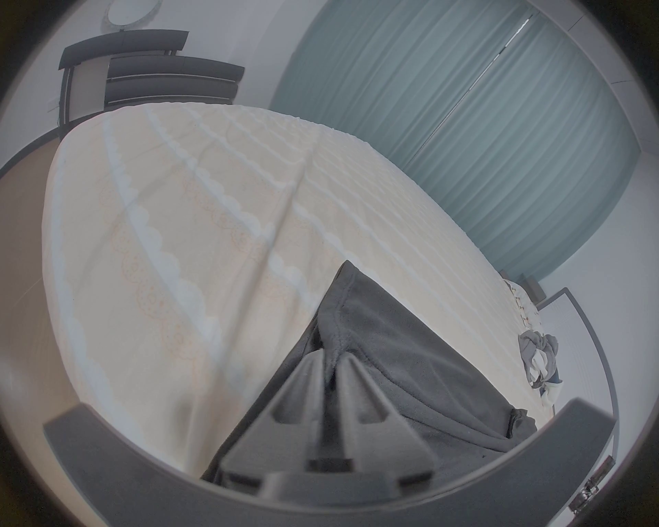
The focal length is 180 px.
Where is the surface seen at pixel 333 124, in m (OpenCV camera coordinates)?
(0.042, -1.315, 1.413)

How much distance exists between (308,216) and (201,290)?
0.138 meters

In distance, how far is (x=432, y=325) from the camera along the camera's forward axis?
20.4cm

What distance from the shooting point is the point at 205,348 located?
8.0cm

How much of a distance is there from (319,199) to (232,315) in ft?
0.626

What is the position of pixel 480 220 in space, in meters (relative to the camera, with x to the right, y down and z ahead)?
(1.298, -0.368, 1.219)

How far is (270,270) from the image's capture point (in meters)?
0.136

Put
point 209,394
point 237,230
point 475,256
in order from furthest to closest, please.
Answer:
point 475,256 → point 237,230 → point 209,394

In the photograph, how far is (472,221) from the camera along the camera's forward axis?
1.253 meters

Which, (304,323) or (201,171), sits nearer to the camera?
(304,323)

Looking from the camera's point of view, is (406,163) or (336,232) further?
(406,163)

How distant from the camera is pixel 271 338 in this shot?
10.6cm

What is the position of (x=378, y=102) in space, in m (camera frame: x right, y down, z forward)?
(0.420, -1.365, 1.149)

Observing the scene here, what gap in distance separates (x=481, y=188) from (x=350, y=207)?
1.561m

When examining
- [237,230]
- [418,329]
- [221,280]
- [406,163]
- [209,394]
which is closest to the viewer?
[209,394]

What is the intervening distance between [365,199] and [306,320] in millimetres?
275

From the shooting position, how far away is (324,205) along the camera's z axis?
0.235 m

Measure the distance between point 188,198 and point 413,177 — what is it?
1612 millimetres

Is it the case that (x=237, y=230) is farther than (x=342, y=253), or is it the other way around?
(x=342, y=253)

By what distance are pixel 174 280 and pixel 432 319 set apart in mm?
273

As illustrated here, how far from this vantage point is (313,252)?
17.2cm

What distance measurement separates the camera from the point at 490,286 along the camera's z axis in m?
0.572

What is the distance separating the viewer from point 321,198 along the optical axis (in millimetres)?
243
